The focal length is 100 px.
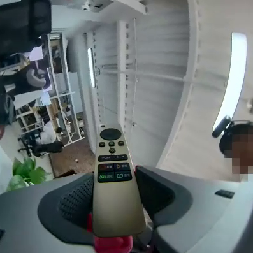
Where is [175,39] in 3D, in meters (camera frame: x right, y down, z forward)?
(0.887, -1.453, 1.199)

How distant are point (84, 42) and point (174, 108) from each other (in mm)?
3623

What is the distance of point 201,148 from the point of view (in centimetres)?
156.9

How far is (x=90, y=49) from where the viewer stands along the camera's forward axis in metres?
2.03

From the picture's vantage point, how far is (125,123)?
9.782 feet

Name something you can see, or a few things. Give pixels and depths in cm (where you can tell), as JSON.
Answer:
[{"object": "remote control", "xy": [114, 181], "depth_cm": 9.9}, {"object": "cloth", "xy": [113, 249]}]

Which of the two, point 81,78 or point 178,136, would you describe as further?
point 81,78

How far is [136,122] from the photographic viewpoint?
2652 millimetres

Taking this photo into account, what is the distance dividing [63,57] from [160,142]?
360.1 centimetres

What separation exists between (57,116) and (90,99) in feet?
5.12

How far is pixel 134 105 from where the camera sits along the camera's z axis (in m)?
2.47

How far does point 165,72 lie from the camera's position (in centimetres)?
160.5

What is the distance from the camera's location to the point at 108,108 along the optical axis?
333.6 centimetres

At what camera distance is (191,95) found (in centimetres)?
140.5

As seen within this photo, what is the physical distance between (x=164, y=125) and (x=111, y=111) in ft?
6.31

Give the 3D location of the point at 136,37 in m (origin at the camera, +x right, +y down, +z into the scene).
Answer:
(0.276, -1.895, 1.588)

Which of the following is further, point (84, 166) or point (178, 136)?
point (84, 166)

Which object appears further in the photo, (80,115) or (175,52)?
(80,115)
